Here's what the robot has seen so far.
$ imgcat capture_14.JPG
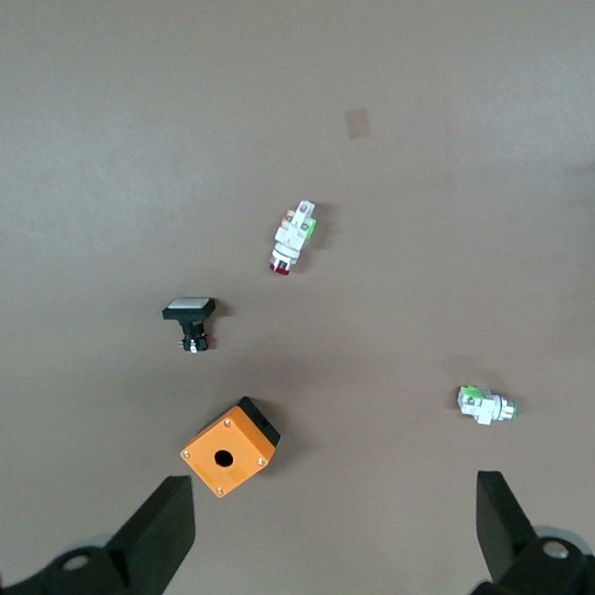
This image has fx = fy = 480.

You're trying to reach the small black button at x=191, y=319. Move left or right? Left.
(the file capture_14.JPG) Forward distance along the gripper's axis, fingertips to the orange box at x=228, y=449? Around 0.361m.
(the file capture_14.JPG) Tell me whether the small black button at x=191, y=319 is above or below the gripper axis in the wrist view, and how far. Up 0.011m.
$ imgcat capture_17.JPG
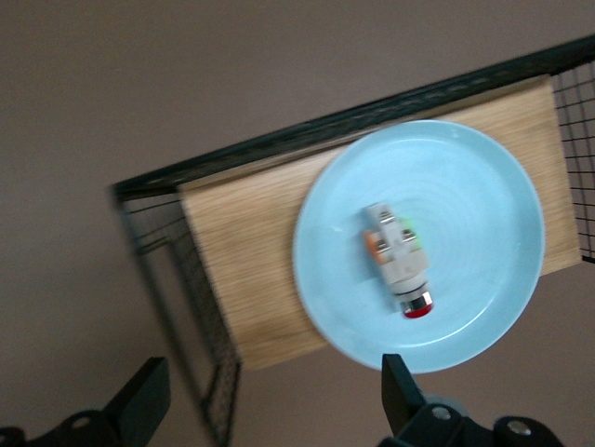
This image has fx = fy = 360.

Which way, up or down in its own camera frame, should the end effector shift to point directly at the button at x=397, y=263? Up.
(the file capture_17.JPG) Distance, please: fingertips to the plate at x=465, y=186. Around 0.190m.
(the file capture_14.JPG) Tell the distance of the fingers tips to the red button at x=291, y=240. Around 0.376m.
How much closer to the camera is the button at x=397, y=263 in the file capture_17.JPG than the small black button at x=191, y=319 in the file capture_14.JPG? 0.287m.
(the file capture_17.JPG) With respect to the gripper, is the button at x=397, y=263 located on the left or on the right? Right.
